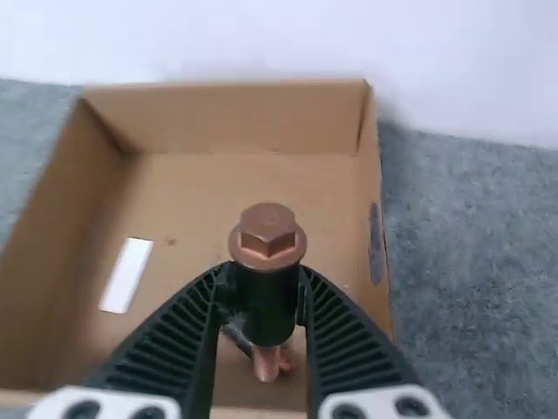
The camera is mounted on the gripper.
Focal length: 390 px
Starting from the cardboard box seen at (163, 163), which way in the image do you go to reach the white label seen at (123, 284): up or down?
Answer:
down
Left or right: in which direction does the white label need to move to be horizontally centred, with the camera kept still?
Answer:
right
